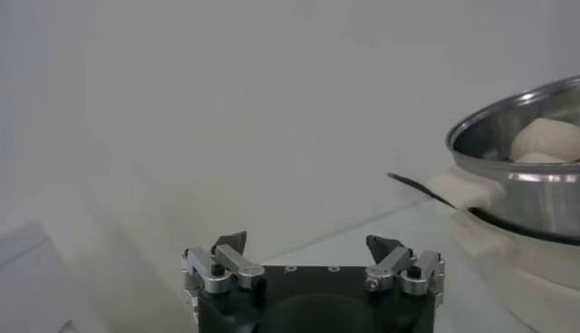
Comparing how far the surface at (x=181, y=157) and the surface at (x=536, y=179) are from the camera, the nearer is the surface at (x=536, y=179).
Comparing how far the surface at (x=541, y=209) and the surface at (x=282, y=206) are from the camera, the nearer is the surface at (x=541, y=209).
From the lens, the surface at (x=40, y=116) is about 0.624 metres away.
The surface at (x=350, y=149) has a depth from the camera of 0.657 metres.
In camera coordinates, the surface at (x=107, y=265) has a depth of 0.717 metres.
